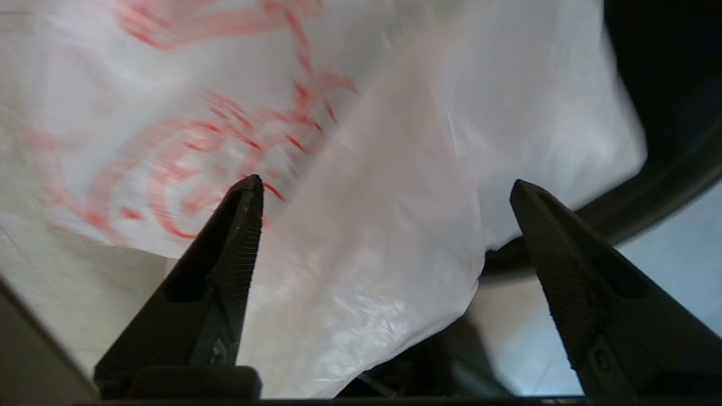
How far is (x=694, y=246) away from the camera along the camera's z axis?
0.528 m

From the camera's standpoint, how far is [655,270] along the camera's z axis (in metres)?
0.551

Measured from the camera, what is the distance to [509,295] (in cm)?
62.0

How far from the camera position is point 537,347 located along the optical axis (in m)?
0.664
